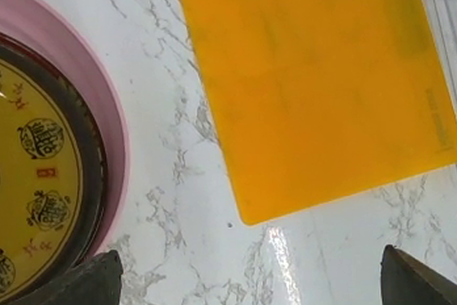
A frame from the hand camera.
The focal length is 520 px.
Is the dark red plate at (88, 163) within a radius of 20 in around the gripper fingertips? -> Yes.
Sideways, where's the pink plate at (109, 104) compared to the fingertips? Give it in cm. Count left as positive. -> 8.2
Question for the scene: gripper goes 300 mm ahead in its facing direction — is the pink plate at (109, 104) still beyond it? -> No.
